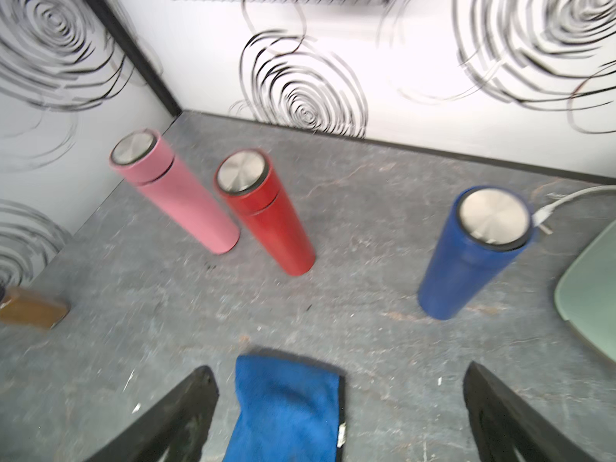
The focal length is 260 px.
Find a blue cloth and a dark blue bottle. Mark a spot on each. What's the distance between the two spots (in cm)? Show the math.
Blue cloth: pixel (285, 429), depth ≈ 31.6 cm
Dark blue bottle: pixel (488, 230), depth ≈ 20.5 cm
Gap across the image ≈ 29.3 cm
Depth gap = 31.6 - 20.5 = 11.1 cm
Total distance = √(gap across the image² + depth gap²) = √(29.3² + 11.1²) = 31.3 cm
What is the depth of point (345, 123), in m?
0.609
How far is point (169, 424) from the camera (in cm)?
6.7
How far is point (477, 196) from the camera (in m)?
0.221
